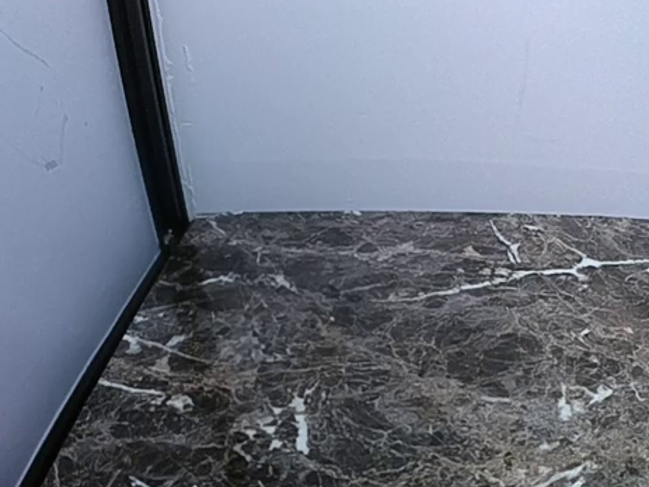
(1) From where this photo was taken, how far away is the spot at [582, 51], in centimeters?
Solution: Somewhere near 39.0 centimeters.
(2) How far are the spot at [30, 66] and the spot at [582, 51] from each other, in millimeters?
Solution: About 466 millimeters.
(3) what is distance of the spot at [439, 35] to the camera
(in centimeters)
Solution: The depth is 40.1 centimeters.
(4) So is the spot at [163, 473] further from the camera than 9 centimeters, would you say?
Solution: Yep
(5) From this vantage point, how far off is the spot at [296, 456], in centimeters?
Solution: 22.2 centimeters from the camera.
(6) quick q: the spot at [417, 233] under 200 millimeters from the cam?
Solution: Nope
